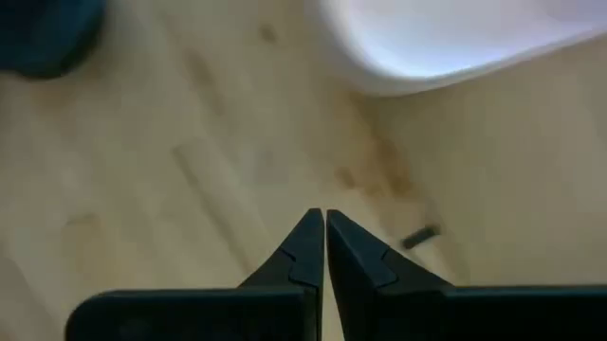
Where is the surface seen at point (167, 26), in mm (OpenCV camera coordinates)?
(-117, -125, 265)

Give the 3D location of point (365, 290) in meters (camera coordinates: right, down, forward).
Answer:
(0.014, 0.026, 0.067)

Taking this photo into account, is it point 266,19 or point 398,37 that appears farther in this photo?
point 266,19

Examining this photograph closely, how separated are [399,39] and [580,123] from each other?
282mm

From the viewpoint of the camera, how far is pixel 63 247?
27.8 cm

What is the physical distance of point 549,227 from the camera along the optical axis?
28.7 centimetres

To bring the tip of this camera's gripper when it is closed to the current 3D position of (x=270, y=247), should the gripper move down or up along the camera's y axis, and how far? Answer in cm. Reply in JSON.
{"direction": "down", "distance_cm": 5.2}

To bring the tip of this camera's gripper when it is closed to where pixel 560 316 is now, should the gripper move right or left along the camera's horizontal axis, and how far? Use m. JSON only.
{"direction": "right", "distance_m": 0.020}

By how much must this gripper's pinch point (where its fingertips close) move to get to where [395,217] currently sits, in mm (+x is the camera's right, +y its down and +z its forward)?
(74, 24, 176)

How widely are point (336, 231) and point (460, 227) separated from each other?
0.796 ft

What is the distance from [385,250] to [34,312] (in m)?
0.35

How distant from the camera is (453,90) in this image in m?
0.28

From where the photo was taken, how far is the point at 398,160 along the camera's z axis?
0.28 m

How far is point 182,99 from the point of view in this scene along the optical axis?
271 mm

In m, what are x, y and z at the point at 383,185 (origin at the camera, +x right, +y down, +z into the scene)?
(0.073, 0.013, 0.282)

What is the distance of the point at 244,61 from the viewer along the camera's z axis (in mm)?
269

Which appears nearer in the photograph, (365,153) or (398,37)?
(398,37)

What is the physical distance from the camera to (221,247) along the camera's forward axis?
0.930ft

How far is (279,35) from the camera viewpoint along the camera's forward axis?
0.27 meters

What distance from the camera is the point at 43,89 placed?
0.877 ft

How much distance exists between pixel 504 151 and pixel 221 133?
25.5 centimetres

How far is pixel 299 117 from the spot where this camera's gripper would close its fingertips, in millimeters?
179

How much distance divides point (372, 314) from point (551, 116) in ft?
1.02

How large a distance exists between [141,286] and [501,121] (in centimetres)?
36.0
